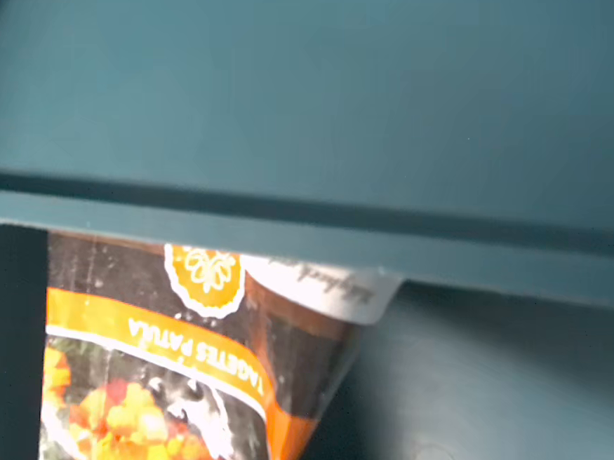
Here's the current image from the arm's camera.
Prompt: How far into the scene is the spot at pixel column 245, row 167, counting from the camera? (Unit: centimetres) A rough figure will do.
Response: roughly 8 centimetres

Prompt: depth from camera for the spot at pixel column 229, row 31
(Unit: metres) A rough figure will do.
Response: roughly 0.08 metres

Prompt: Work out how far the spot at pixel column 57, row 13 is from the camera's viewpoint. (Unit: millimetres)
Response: roughly 88 millimetres

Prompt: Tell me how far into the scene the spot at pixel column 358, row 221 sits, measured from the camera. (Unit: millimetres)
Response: roughly 75 millimetres

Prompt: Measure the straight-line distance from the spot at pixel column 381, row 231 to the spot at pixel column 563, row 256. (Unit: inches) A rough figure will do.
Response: roughly 1 inch

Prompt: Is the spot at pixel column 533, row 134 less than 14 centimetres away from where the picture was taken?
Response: yes

